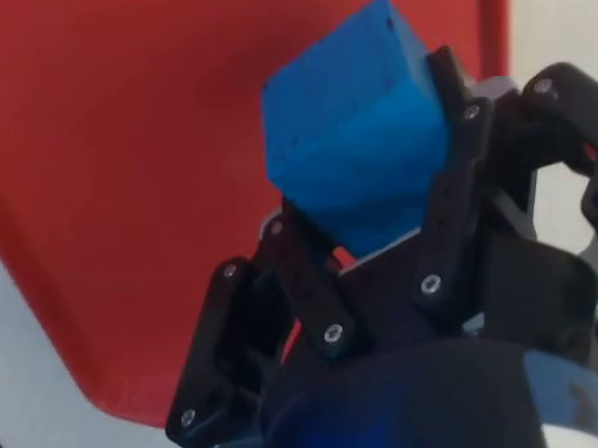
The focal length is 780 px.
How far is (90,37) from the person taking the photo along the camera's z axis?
1.100 feet

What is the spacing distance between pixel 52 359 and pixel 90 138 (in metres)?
0.182

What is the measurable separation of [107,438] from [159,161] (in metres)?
0.258

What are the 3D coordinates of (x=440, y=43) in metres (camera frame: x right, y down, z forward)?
(0.060, -0.077, 0.337)

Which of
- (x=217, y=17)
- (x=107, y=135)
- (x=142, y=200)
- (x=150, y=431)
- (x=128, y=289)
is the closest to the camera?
(x=217, y=17)

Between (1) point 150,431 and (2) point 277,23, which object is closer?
(2) point 277,23

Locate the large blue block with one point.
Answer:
(352,135)

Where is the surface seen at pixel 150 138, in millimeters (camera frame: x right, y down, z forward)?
(-71, -41, 371)

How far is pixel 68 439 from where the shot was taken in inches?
21.66

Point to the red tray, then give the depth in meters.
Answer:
(115, 104), 0.358 meters

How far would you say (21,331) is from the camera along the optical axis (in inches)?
18.54

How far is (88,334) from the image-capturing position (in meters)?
0.468

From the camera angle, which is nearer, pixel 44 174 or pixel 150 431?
pixel 44 174

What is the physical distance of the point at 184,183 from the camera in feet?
1.277

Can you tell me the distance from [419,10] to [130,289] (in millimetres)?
223

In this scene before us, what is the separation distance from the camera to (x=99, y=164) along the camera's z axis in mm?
381

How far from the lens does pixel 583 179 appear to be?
0.389 meters

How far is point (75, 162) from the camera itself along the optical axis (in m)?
0.380

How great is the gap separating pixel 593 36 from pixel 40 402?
40.1 centimetres
